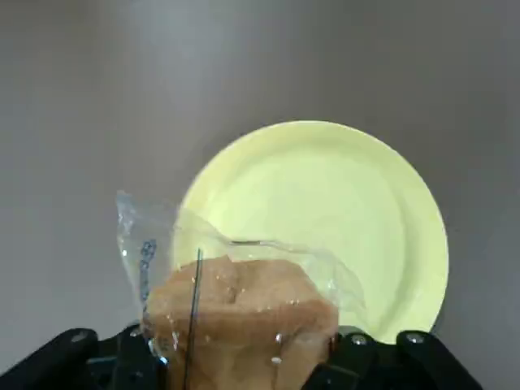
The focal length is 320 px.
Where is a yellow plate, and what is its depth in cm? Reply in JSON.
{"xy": [314, 184], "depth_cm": 23.1}
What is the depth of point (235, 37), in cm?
24.9
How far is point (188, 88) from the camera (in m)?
0.248
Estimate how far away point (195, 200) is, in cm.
22.7
